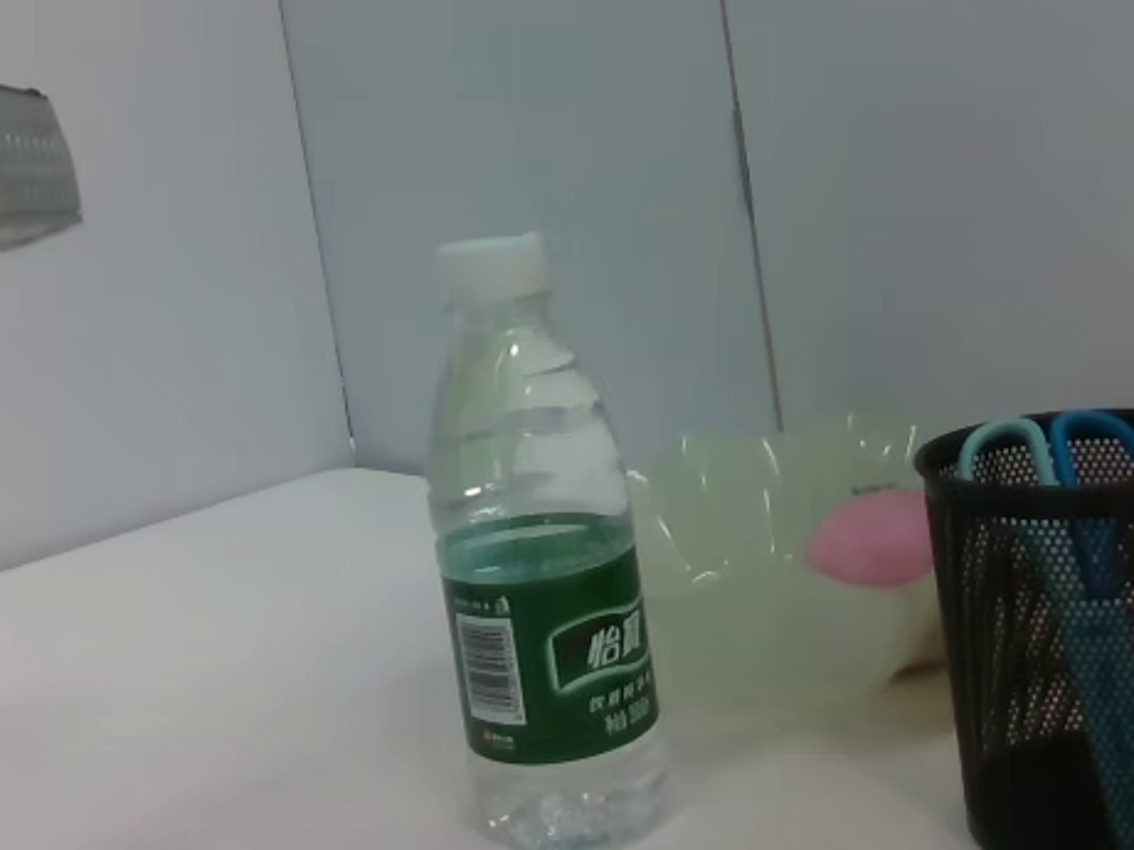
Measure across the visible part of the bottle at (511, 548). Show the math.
Real span: about 5.7 cm
Endpoints: (440, 559), (633, 530)
Span in the image = sqrt((633 - 440)^2 + (559 - 530)^2) = 195 px
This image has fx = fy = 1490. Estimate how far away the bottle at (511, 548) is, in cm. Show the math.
Depth = focal length * real span / span in the image = 1490 * 5.7 / 195 = 43.6 cm
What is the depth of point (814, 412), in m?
0.691
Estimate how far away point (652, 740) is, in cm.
44.1
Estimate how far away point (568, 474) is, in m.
0.425
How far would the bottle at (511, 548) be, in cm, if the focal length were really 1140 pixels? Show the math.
Depth = focal length * real span / span in the image = 1140 * 5.7 / 195 = 33.3 cm
